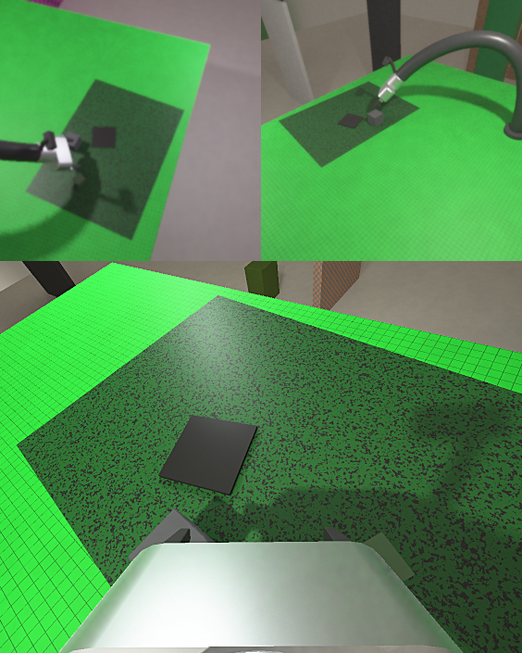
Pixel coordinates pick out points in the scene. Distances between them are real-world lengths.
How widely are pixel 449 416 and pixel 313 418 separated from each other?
0.13 meters

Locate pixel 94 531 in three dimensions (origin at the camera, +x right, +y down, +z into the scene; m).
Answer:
(-0.166, 0.074, 0.247)

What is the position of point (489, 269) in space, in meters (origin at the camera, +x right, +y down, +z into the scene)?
(1.531, -1.257, 1.794)

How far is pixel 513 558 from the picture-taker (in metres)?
0.19

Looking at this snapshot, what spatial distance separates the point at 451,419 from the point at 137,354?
0.42 meters

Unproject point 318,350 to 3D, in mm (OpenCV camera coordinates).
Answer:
(74, -137, 336)

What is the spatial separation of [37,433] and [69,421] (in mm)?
44

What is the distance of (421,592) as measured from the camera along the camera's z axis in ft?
0.60

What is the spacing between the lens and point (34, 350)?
0.45 meters

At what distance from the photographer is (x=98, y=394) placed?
358 mm

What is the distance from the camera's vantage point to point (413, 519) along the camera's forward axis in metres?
0.21

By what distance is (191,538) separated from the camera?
18.0 centimetres

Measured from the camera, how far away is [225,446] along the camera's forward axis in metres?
0.27

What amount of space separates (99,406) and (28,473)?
0.12m

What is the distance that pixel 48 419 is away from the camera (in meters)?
0.35

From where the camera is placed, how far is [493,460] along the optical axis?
0.23 m

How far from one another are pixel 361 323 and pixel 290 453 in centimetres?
22.4

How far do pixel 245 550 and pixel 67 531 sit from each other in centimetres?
24.5
